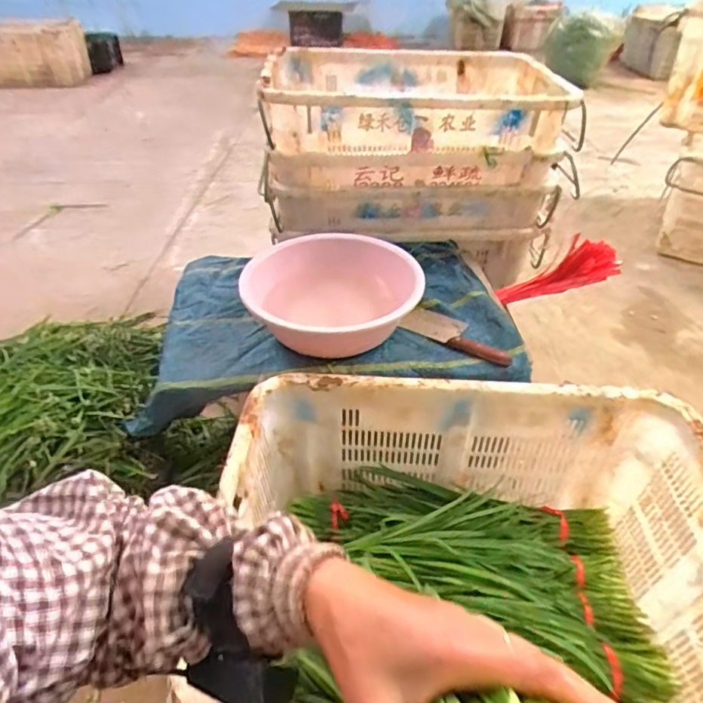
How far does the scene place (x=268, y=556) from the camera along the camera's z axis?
296 mm

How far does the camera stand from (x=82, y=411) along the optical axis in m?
0.995

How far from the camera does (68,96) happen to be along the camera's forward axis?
2.341 m

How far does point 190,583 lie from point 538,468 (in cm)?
73.2

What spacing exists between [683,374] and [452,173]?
83.3cm

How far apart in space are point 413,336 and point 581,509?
440mm

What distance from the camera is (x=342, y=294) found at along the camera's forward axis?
1007 mm

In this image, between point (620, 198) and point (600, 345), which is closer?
point (600, 345)

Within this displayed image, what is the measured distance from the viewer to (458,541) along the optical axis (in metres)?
0.776

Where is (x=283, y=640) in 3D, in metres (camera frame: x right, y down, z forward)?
(-0.040, 0.167, 0.294)

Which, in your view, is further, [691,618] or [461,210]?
[461,210]

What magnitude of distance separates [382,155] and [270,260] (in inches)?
14.10

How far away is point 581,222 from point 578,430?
1526 mm

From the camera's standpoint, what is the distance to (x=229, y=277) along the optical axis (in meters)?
1.124

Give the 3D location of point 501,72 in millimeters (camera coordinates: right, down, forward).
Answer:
(402, -744, 1355)

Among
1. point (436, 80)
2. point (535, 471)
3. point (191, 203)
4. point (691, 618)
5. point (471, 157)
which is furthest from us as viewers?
point (191, 203)

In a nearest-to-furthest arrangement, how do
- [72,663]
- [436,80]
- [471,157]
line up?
1. [72,663]
2. [471,157]
3. [436,80]

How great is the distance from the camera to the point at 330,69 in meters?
1.298

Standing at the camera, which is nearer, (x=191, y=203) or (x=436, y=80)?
(x=436, y=80)

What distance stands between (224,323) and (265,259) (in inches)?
5.94

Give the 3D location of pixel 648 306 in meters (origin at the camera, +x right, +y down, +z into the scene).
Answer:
(0.923, -0.140, 1.578)

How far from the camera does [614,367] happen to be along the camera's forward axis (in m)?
1.372

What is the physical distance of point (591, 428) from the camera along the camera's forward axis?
32.09 inches
